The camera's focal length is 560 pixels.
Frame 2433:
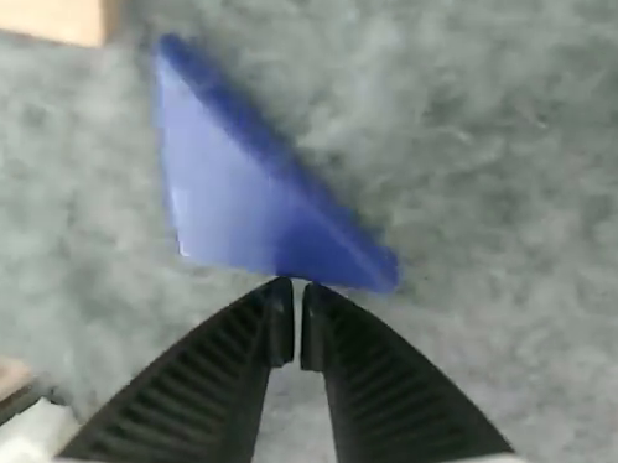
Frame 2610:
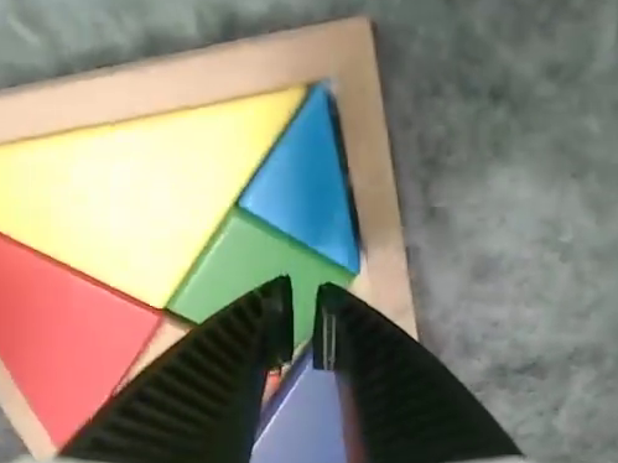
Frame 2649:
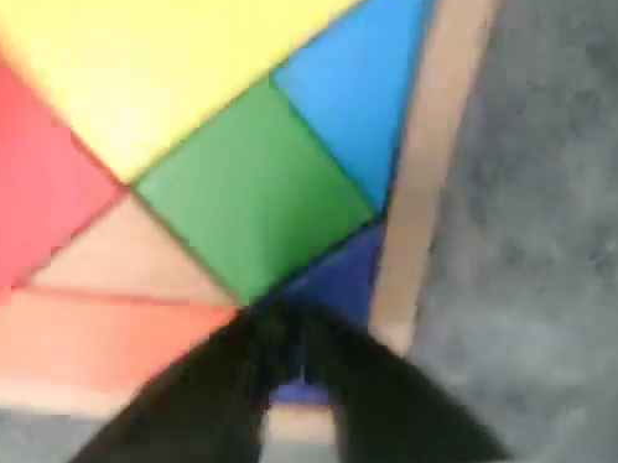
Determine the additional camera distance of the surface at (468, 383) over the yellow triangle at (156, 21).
1.9 inches
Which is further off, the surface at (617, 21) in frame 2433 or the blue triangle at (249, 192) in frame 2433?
the blue triangle at (249, 192) in frame 2433
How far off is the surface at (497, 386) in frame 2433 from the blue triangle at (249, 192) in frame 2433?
3.1 inches
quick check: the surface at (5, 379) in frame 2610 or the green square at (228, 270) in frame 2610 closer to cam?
the green square at (228, 270) in frame 2610
